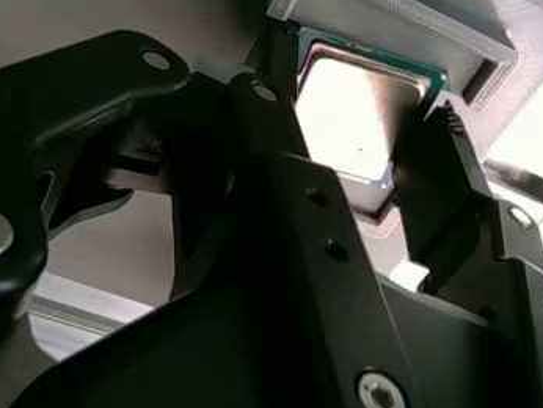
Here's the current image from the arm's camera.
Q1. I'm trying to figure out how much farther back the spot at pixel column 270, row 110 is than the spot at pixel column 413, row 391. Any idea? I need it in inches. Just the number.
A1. 1.6

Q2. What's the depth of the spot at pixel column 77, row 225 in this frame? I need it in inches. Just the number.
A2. 7.7

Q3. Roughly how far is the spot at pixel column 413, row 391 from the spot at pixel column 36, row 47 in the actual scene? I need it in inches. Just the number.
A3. 5.1

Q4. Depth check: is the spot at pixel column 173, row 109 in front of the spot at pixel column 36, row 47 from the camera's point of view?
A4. Yep.

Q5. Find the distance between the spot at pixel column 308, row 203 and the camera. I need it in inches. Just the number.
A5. 3.5

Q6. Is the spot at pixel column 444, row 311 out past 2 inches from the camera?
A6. Yep.

